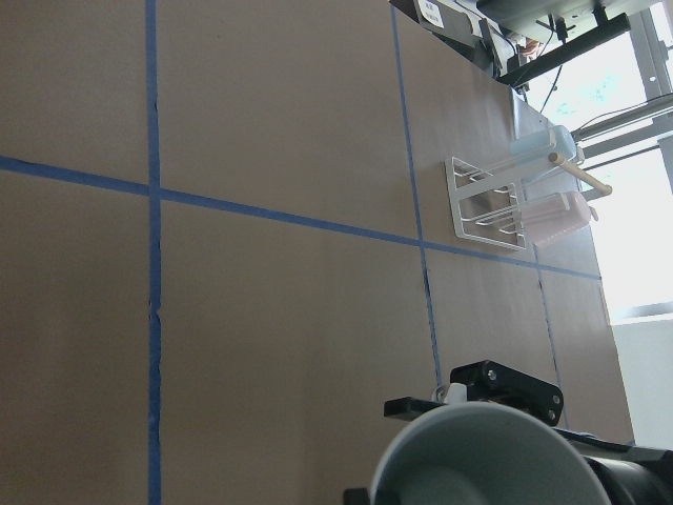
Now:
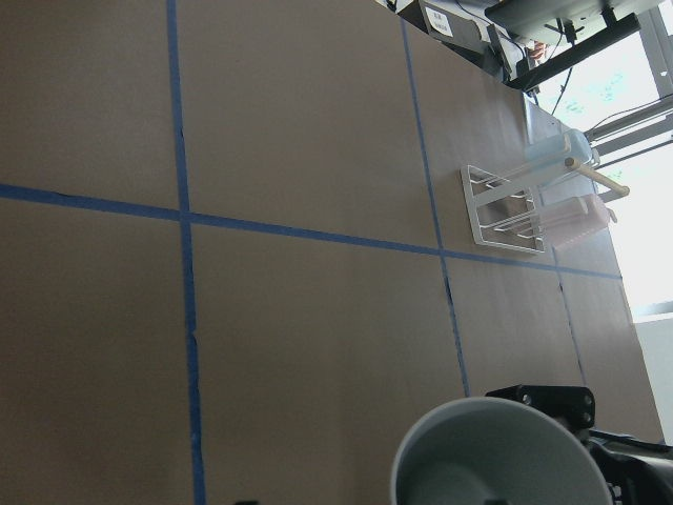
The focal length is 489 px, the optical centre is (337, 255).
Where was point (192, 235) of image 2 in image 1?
[162, 211]
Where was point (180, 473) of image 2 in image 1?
[137, 456]
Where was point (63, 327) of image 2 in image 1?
[17, 300]
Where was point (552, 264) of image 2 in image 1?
[533, 261]
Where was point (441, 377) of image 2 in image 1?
[414, 368]
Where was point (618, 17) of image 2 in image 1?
[610, 16]
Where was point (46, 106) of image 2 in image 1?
[9, 68]
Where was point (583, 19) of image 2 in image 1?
[574, 17]
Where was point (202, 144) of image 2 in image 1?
[176, 118]
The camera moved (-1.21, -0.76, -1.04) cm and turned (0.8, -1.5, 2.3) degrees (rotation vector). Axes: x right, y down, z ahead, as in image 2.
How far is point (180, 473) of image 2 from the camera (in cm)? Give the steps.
Same point in image 1: (137, 456)
Lens distortion: small
With the camera's turn undone = (137, 456) rotated by (-0.8, 1.5, -2.3) degrees = (159, 470)
Disparity in x = 159 - 180 = -21 px
Pixels from centre = 159 - 337 = -178 px
Depth = (focal length * move right - pixels from centre * move ahead) / disparity = (489 * (-1.21) - (-178) * (-1.04)) / (-21) = (-591.69 - 185.12) / (-21) = -776.81 / (-21) = 37.0 cm
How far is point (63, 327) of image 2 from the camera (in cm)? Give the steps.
Same point in image 1: (17, 300)
Lens distortion: small
With the camera's turn undone = (17, 300) rotated by (-0.8, 1.5, -2.3) degrees = (37, 318)
Disparity in x = 37 - 63 = -26 px
Pixels from centre = 37 - 337 = -300 px
Depth = (focal length * move right - pixels from centre * move ahead) / disparity = (489 * (-1.21) - (-300) * (-1.04)) / (-26) = (-591.69 - 312) / (-26) = -903.69 / (-26) = 34.8 cm
